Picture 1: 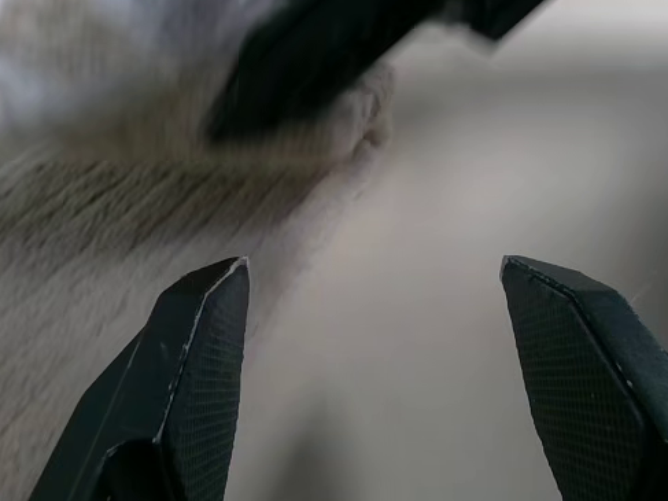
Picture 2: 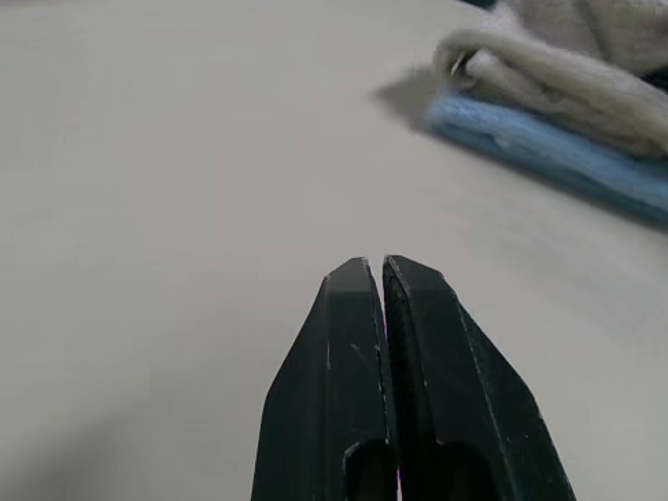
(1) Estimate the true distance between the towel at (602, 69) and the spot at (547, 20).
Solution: The distance is about 7.5 cm.
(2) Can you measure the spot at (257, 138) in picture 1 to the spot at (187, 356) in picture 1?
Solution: I'd say 6.8 cm.
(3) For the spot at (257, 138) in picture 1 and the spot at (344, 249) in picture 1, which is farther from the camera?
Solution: The spot at (344, 249) in picture 1 is further.
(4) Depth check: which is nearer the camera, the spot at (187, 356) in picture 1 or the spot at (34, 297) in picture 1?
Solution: The nearer one is the spot at (187, 356) in picture 1.
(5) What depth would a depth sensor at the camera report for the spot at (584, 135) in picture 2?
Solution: 29.7 cm from the camera.
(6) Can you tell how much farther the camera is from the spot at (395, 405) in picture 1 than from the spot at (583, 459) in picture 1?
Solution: Roughly 5.9 cm farther from the camera.
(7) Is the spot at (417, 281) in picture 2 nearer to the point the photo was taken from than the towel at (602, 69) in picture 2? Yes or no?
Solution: Yes.
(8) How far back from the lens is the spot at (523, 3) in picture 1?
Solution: Maybe 12.0 cm.
